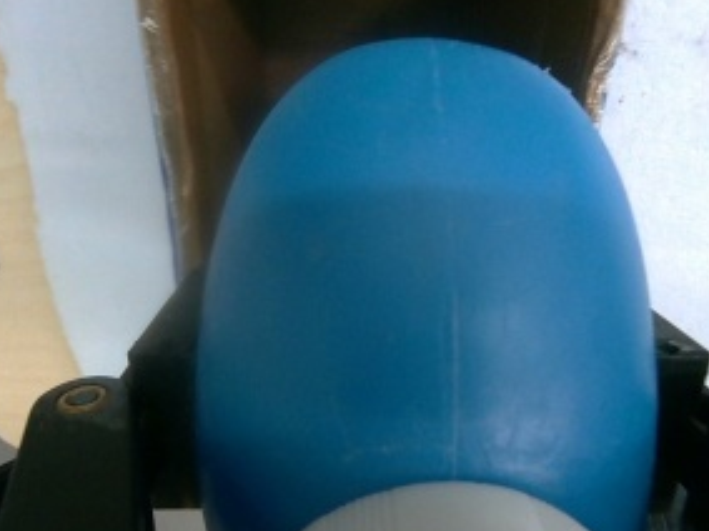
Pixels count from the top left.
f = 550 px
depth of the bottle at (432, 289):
2.5 inches.
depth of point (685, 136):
11.4 inches.
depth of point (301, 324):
2.5 inches.
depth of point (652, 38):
10.7 inches.
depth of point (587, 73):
4.4 inches.
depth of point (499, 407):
2.4 inches.
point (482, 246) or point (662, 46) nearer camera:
Point (482, 246).
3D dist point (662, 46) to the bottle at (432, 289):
10.9 inches.
